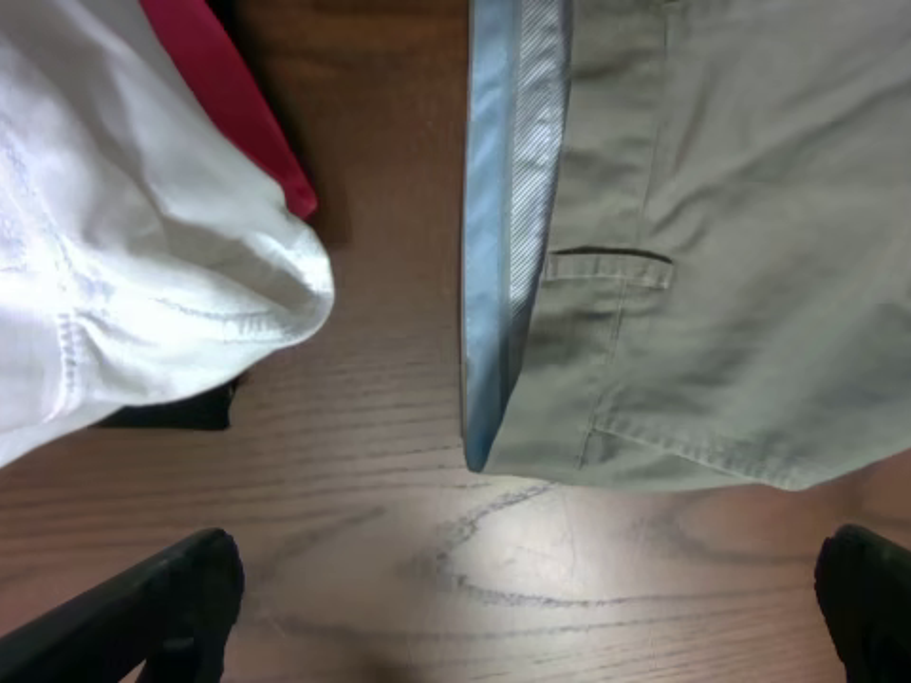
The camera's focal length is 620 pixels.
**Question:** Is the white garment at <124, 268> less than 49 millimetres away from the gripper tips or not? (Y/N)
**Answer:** N

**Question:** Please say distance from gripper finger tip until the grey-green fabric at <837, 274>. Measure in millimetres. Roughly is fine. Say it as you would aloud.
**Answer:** two hundred forty-six millimetres

